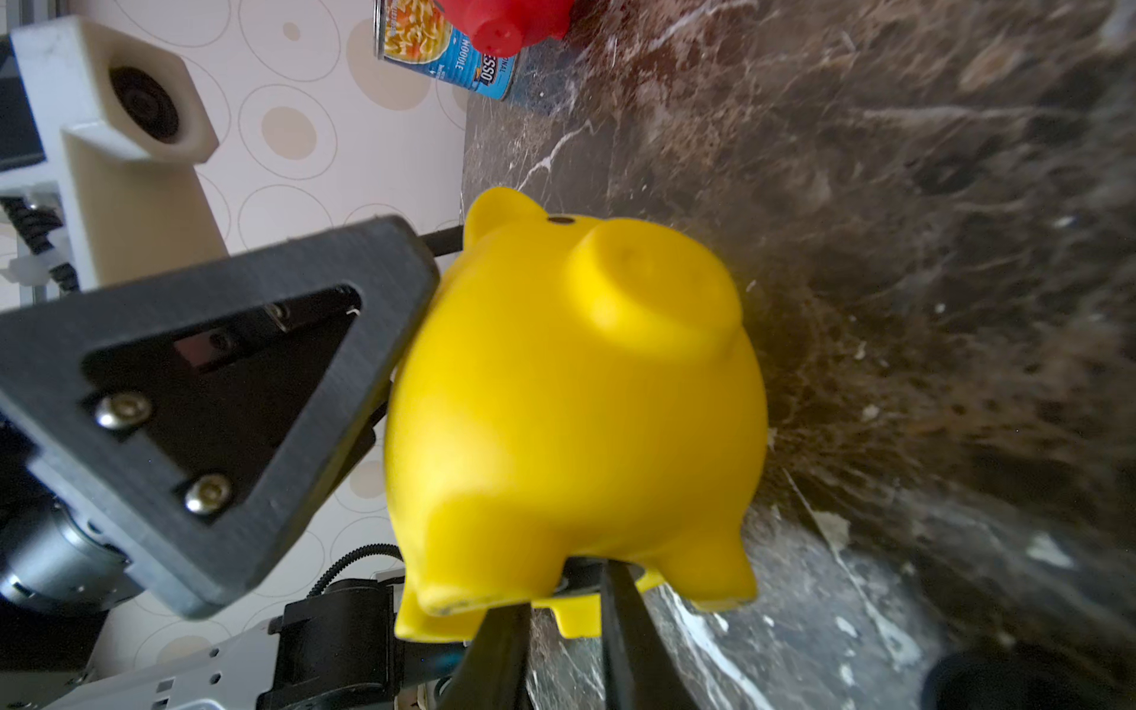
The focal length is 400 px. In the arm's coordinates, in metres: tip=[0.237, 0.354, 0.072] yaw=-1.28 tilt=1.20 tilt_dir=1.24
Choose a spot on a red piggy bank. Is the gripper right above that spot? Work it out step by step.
Red piggy bank: at (503, 25)
Where the gripper would land: (751, 543)
Gap right in the picture ≈ -0.094 m
Gap up in the picture ≈ 0.220 m
Picture right, in the arm's axes = (cos(yaw), sin(yaw)) = (cos(-1.28), sin(-1.28)) = (0.287, -0.958)
Picture up, in the arm's axes = (-sin(yaw), cos(yaw)) = (0.958, 0.287)
Move = gap right · picture right + gap up · picture up = -0.094 · (0.287, -0.958) + 0.220 · (0.958, 0.287) = (0.184, 0.153) m
New position = tip + move = (0.237, 0.354) + (0.184, 0.153) = (0.421, 0.507) m
Distance to move = √(0.184² + 0.153²) = 0.239 m
Lined up (within 0.02 m)? 0.239 ≥ 0.02, so no
